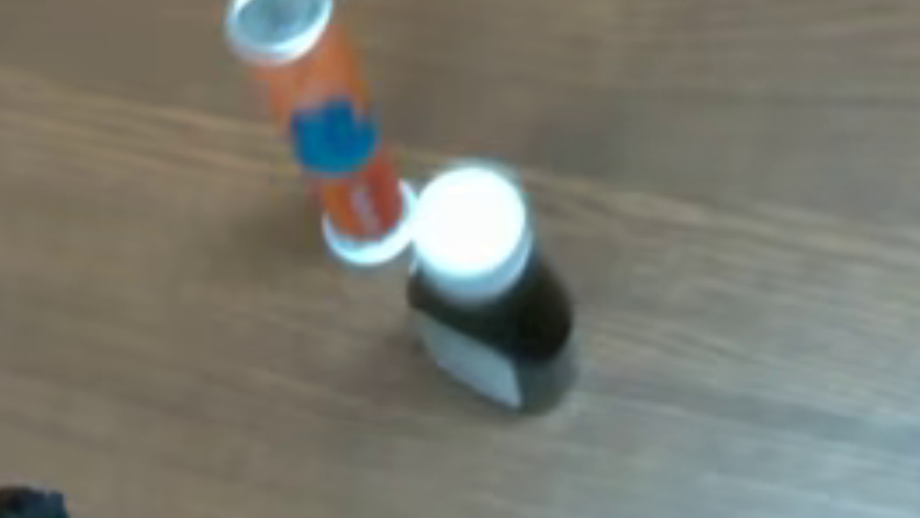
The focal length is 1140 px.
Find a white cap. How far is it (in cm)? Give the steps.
Location: (470, 222)
Edge pixels: (472, 162), (472, 299)
Span in the image = 299 − 162 = 137 px
Physical span ≈ 3.6 cm
Depth = focal length × physical span / span in the image = 1140 × 3.6 / 137 = 30.0 cm
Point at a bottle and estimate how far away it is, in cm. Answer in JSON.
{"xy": [491, 306], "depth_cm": 31.2}
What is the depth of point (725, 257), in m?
0.409
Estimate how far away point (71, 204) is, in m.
0.421
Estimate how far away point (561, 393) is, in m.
0.380
